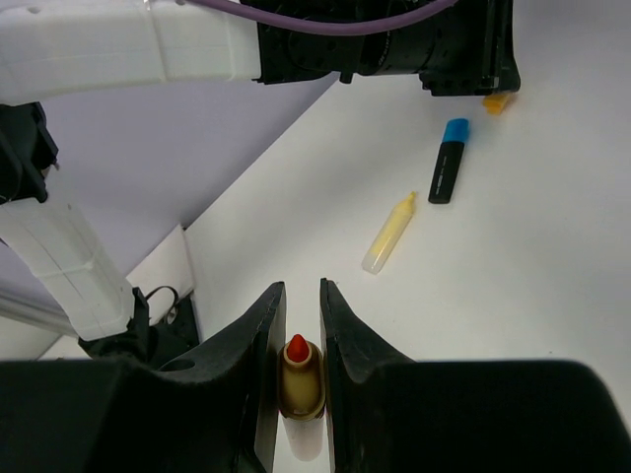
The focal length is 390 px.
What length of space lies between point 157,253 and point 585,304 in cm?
68.3

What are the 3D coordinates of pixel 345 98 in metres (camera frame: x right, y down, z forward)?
(0.045, -0.226, 0.621)

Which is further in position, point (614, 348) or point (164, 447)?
point (614, 348)

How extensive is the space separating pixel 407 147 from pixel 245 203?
0.289 m

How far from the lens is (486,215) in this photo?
0.379 meters

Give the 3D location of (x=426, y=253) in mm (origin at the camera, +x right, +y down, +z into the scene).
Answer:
(111, 15, 399)

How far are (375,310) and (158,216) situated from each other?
0.498 meters

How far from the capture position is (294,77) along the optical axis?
28.5 centimetres

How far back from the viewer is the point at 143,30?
24.4 centimetres

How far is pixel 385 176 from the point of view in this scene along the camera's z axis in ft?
1.595

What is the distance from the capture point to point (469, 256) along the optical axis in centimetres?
36.9

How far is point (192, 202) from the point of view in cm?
73.6

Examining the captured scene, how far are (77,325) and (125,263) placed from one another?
0.380 metres

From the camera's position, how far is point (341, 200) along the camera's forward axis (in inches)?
20.16

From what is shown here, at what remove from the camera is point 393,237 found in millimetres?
425

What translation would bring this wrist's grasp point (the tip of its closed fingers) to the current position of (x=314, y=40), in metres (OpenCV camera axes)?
(0.003, -0.155, 0.116)

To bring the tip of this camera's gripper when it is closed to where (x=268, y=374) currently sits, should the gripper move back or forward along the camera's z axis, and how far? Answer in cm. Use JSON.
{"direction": "back", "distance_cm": 5.9}

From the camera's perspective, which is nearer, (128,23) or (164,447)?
(164,447)

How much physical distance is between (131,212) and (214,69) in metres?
0.515

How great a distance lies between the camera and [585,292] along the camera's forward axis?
29.9 cm

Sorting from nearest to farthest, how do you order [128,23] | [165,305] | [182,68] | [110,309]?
[128,23] < [182,68] < [110,309] < [165,305]

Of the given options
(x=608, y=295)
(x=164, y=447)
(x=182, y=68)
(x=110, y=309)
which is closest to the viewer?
(x=164, y=447)

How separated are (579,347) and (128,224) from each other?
2.302ft

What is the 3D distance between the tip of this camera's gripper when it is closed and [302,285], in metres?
0.334

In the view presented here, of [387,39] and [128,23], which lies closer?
[128,23]

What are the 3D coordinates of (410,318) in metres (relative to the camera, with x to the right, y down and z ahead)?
(0.090, 0.077, 0.375)

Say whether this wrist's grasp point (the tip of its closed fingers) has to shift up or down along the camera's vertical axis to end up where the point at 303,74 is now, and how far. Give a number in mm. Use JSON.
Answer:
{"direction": "up", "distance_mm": 141}
